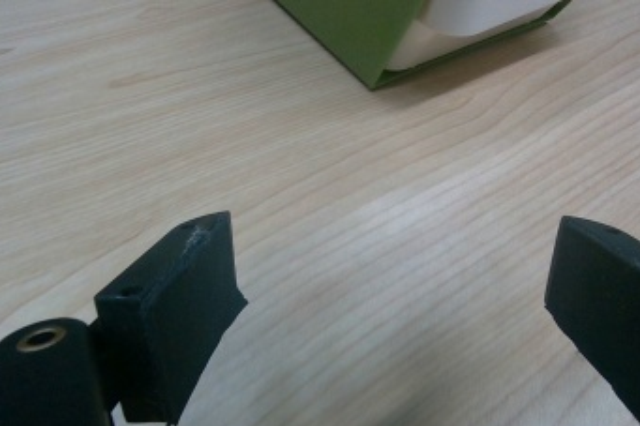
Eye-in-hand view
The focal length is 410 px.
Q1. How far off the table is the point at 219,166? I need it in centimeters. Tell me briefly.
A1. Measured up from the table, the point at 219,166 is at 0.0 cm.

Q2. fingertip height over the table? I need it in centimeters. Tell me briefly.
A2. To bring its tips level with the table, the hand must descend 3.1 cm.

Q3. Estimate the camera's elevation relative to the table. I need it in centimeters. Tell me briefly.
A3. The lens's height over the table is 12.8 cm.

